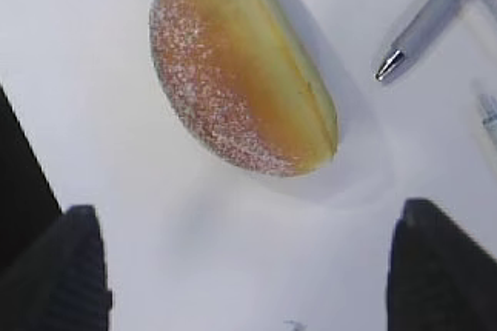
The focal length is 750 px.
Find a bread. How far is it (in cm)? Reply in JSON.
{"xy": [237, 74], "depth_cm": 30.2}
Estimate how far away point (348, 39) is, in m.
0.36
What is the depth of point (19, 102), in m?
0.37
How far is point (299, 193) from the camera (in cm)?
34.9
